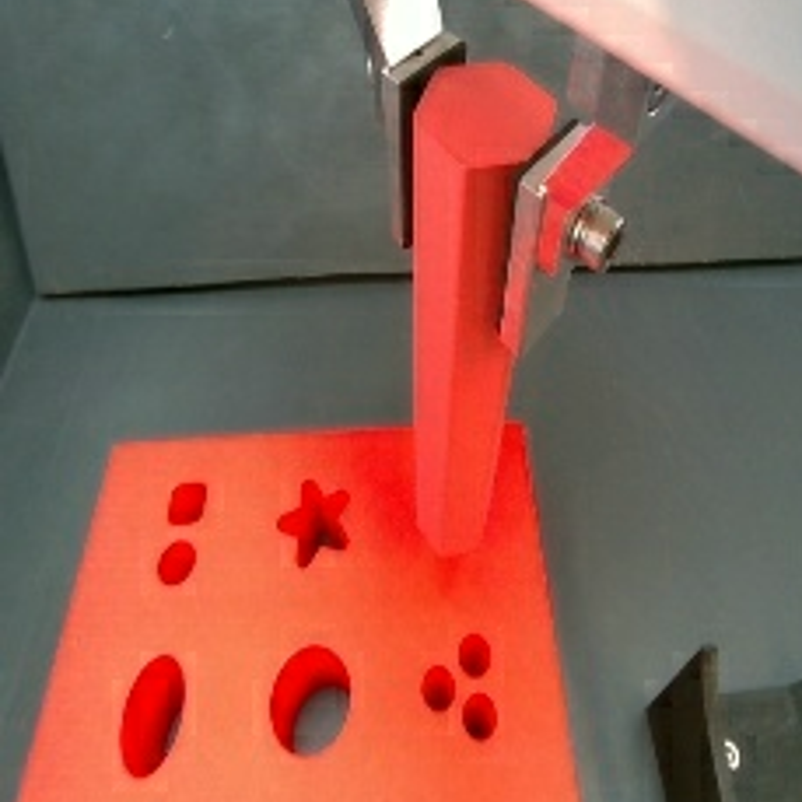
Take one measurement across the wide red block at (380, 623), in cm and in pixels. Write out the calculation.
True size ~ 22.7 cm
Edges: (68, 623), (551, 623)
Apparent size = 551 - 68 = 483 px
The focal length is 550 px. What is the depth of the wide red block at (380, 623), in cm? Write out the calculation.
Distance = focal length * true size / apparent size = 550 * 22.7 / 483 = 25.8 cm
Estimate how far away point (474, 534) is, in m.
0.226
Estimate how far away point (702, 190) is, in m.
0.430
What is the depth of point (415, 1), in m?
0.127
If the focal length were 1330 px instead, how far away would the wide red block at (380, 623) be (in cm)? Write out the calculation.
Distance = focal length * true size / apparent size = 1330 * 22.7 / 483 = 62.5 cm
